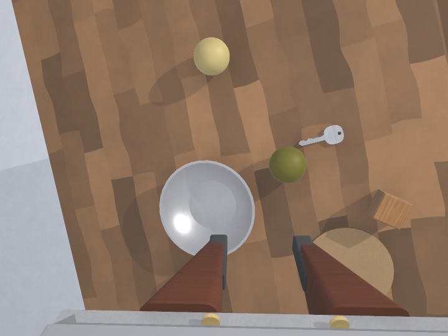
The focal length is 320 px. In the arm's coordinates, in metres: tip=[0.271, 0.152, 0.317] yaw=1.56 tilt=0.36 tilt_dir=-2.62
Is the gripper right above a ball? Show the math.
Ball: at (287, 164)
Where the gripper would land: (283, 180)
Error right in the image ≈ 0.005 m
Error up in the image ≈ 0.019 m
Image right, in the arm's axes = (cos(yaw), sin(yaw)) = (cos(1.56), sin(1.56)) = (0.011, 1.000)
Image up, in the arm's axes = (-sin(yaw), cos(yaw)) = (-1.000, 0.011)
Move = error right × image right + error up × image up = 0.005 × (0.011, 1.000) + 0.019 × (-1.000, 0.011) = (-0.019, 0.005) m
Goal = tip + move = (0.271, 0.152) + (-0.019, 0.005) = (0.252, 0.157) m
Distance to move = √((-0.019)² + 0.005²) = 0.01965 m
Lined up (within 0.02 m)? 0.01965 < 0.02, so yes
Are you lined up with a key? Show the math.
Key: at (327, 136)
Where the gripper would land: (283, 180)
Error right in the image ≈ 0.049 m
Error up in the image ≈ 0.050 m
Image right, in the arm's axes = (cos(yaw), sin(yaw)) = (cos(1.56), sin(1.56)) = (0.011, 1.000)
Image up, in the arm's axes = (-sin(yaw), cos(yaw)) = (-1.000, 0.011)
Move = error right × image right + error up × image up = 0.049 × (0.011, 1.000) + 0.050 × (-1.000, 0.011) = (-0.049, 0.050) m
Goal = tip + move = (0.271, 0.152) + (-0.049, 0.050) = (0.222, 0.202) m
Distance to move = √((-0.049)² + 0.050²) = 0.070 m
Lined up (within 0.02 m)? 0.070 ≥ 0.02, so no
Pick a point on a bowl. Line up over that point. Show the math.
Bowl: at (206, 206)
Where the gripper would land: (283, 180)
Error right in the image ≈ -0.099 m
Error up in the image ≈ -0.040 m
Image right, in the arm's axes = (cos(yaw), sin(yaw)) = (cos(1.56), sin(1.56)) = (0.011, 1.000)
Image up, in the arm's axes = (-sin(yaw), cos(yaw)) = (-1.000, 0.011)
Move = error right × image right + error up × image up = -0.099 × (0.011, 1.000) + (-0.040) × (-1.000, 0.011) = (0.039, -0.099) m
Goal = tip + move = (0.271, 0.152) + (0.039, -0.099) = (0.310, 0.053) m
Distance to move = √(0.039² + (-0.099)²) = 0.106 m
Lined up to begin with (within 0.02 m)? 0.106 ≥ 0.02, so no
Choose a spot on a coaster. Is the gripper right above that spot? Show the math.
Coaster: at (359, 255)
Where the gripper would land: (283, 180)
Error right in the image ≈ 0.090 m
Error up in the image ≈ -0.090 m
Image right, in the arm's axes = (cos(yaw), sin(yaw)) = (cos(1.56), sin(1.56)) = (0.011, 1.000)
Image up, in the arm's axes = (-sin(yaw), cos(yaw)) = (-1.000, 0.011)
Move = error right × image right + error up × image up = 0.090 × (0.011, 1.000) + (-0.090) × (-1.000, 0.011) = (0.091, 0.089) m
Goal = tip + move = (0.271, 0.152) + (0.091, 0.089) = (0.362, 0.241) m
Distance to move = √(0.091² + 0.089²) = 0.127 m
Lined up (within 0.02 m)? 0.127 ≥ 0.02, so no
